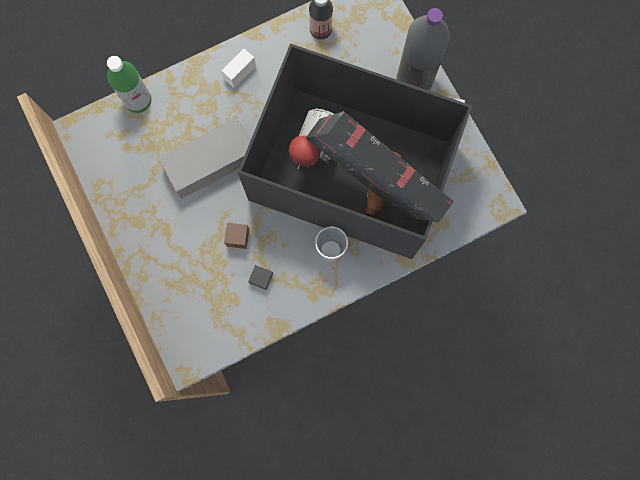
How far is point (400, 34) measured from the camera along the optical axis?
1.720 meters

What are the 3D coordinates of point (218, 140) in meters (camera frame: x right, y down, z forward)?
(-0.230, -0.225, 1.600)

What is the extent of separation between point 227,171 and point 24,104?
45.8 cm

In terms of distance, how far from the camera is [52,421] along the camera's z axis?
96.28 inches

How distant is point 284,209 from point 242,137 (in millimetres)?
190

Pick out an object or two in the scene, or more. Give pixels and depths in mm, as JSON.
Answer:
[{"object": "block", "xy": [239, 68], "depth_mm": 1650}, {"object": "bottle", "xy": [128, 85], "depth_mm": 1539}]

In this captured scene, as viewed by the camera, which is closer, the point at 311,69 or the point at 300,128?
the point at 311,69

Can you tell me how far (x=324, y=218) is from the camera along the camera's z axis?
1532 millimetres

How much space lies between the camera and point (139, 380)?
2.474 metres

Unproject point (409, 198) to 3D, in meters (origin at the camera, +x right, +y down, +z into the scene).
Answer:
(0.173, -0.080, 1.363)

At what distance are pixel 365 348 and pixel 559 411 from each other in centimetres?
70.6

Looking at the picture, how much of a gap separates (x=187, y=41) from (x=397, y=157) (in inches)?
64.92

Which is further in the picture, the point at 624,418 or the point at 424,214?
the point at 624,418

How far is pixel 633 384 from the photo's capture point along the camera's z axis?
247.3 centimetres

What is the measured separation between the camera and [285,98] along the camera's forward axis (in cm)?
160.7

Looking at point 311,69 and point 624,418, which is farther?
point 624,418

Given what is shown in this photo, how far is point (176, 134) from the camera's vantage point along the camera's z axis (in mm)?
1668

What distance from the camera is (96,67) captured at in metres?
2.709
